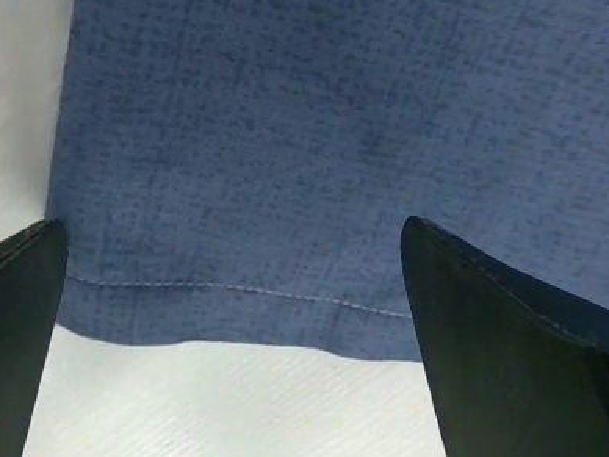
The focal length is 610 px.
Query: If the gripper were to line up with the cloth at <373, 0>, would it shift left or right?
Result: right
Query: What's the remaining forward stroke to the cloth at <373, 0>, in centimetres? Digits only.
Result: 3.2
